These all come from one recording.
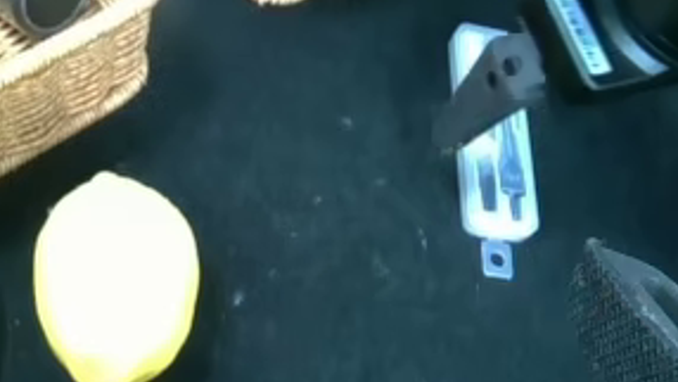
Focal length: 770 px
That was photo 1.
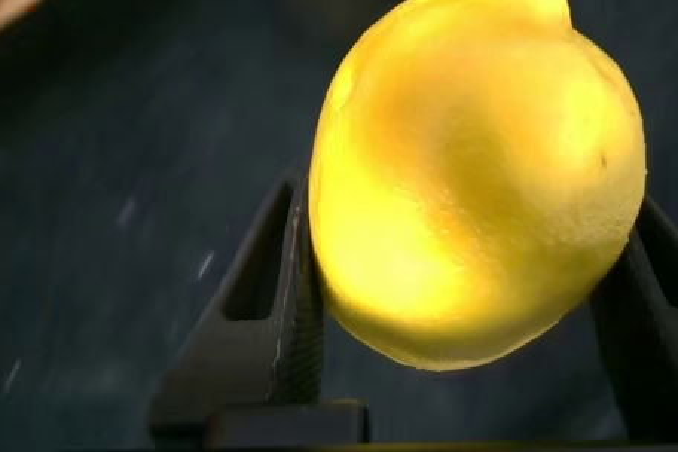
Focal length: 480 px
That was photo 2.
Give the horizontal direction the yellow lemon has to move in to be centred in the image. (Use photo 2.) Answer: Left.
